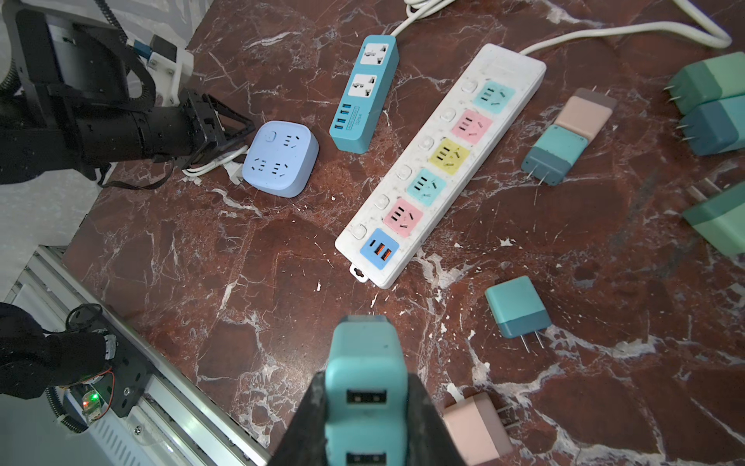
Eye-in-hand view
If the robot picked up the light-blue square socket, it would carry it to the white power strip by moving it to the right in the frame.
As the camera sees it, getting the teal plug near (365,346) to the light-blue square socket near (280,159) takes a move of 116 mm left, 132 mm up and 283 mm forward.
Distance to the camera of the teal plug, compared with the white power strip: closer.
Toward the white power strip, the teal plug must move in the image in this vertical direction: up.
